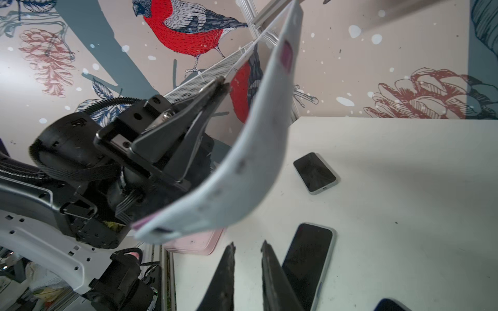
sideways offset of the phone near (306,260) from fingertips (centimeters; use signs: + is left): -10.3
wrist frame vert delta from the tool axis to the phone near (306,260) (centimeters; count down as positive): 20.9
gripper advance needed to reach the phone near (306,260) (centimeters): 13.6
